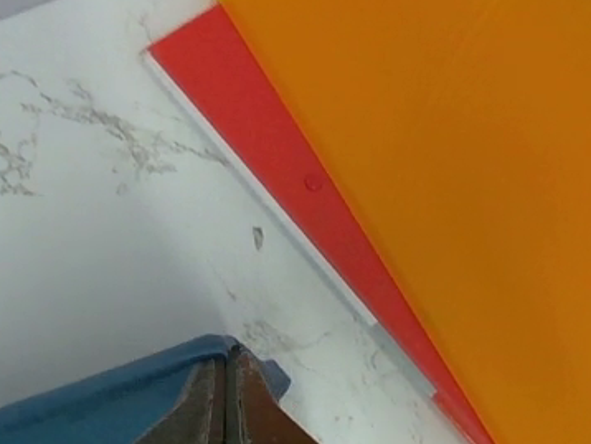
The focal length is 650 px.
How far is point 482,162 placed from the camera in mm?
337

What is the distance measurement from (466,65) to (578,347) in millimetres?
154

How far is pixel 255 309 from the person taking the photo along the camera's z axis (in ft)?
1.059

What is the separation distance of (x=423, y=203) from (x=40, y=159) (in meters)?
0.202

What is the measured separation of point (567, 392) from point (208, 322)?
0.171 meters

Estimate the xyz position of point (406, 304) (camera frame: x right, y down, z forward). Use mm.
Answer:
(52, 40, 311)

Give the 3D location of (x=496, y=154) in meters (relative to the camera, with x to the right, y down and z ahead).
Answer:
(0.100, -0.033, 0.339)

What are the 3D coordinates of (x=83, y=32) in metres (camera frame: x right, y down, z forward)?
(-0.120, -0.107, 0.365)

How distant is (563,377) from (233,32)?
240 mm

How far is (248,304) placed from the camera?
323 millimetres

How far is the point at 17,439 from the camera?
283 millimetres

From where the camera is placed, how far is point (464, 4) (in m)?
0.367

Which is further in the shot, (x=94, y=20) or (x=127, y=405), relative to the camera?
(x=94, y=20)

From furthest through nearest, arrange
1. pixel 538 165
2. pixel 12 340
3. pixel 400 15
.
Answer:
pixel 400 15, pixel 538 165, pixel 12 340

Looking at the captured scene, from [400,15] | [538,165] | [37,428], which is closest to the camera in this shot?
[37,428]

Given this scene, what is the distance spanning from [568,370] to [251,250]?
0.161 metres

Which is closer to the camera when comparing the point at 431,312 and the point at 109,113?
the point at 431,312

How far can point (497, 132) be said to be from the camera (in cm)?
34.3

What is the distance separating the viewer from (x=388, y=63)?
353 mm

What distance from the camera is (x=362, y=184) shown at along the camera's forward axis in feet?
1.079

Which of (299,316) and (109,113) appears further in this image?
(109,113)

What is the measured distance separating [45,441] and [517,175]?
0.264 meters

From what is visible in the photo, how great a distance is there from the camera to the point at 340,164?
33.2cm
